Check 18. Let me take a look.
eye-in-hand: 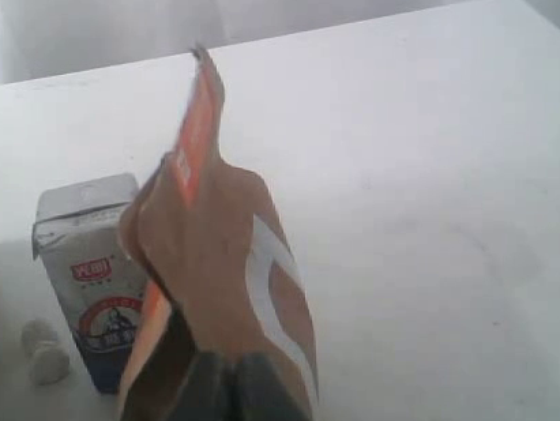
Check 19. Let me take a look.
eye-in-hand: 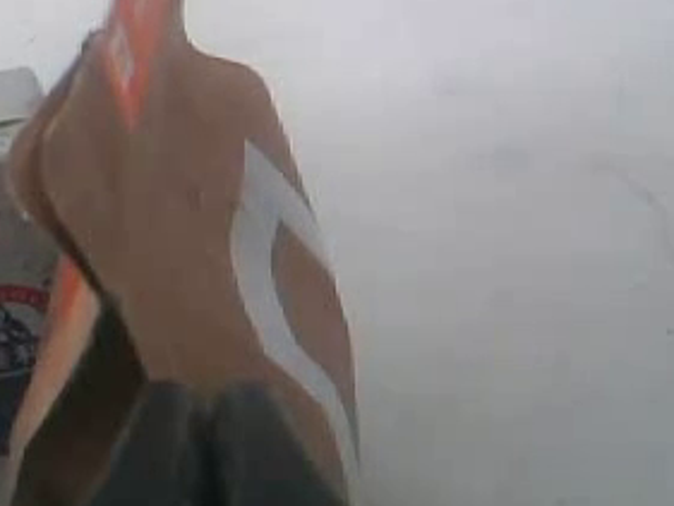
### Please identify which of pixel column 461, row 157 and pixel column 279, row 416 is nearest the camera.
pixel column 279, row 416

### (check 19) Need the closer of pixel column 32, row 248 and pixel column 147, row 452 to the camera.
pixel column 147, row 452

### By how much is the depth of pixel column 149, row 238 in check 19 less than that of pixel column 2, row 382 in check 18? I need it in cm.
18.2 cm

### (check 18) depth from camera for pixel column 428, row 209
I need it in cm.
44.2 cm

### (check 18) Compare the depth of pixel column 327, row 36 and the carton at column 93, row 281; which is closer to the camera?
the carton at column 93, row 281

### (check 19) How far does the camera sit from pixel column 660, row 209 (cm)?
40.4 cm

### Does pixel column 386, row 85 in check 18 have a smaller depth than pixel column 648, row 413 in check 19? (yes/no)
no

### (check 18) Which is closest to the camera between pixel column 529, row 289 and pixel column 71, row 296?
pixel column 71, row 296

